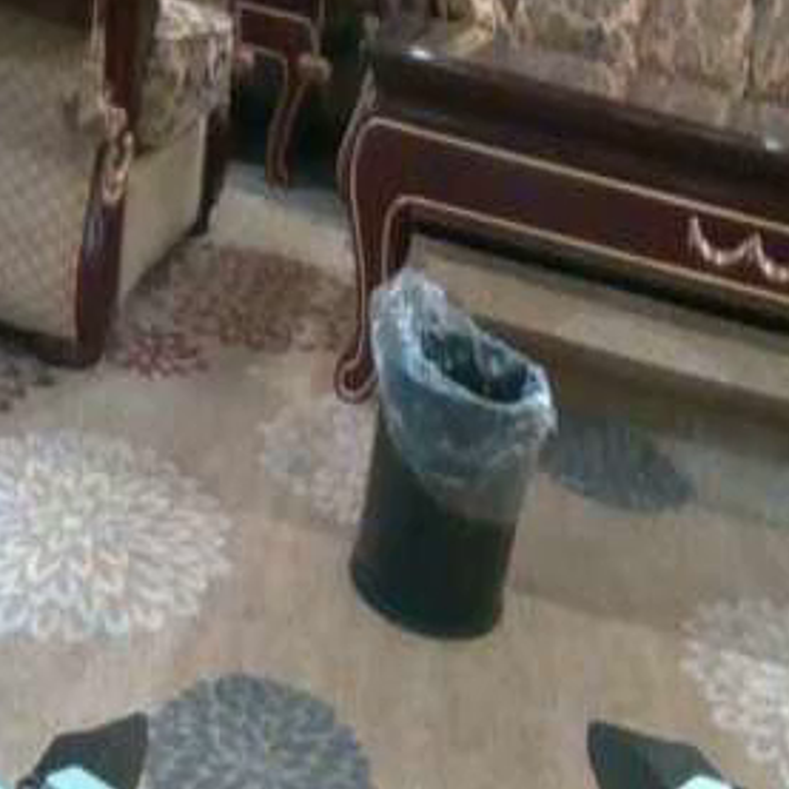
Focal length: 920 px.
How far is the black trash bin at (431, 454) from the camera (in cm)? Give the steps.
Physical size ≈ 21.3 cm
Endpoints: (374, 450), (533, 462)
Size in pixels = √((533 - 374)² + (462 - 450)²) = 159 px
Depth = focal length × physical size / size in pixels = 920 × 21.3 / 159 = 123.2 cm
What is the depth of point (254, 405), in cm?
172.2
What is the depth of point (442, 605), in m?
1.256
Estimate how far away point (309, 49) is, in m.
2.786
